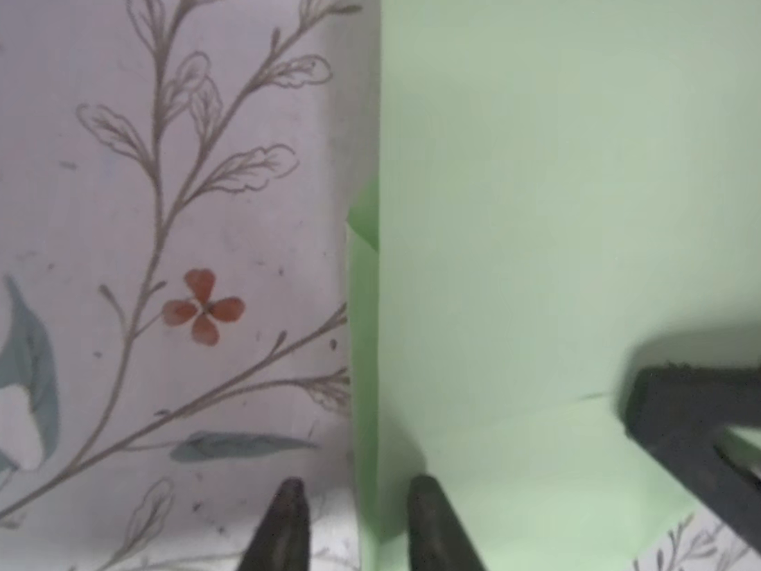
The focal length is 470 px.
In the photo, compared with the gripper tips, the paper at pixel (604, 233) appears higher.
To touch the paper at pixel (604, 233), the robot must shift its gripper 5.5 cm to the right, 4.2 cm up and 3.1 cm forward.
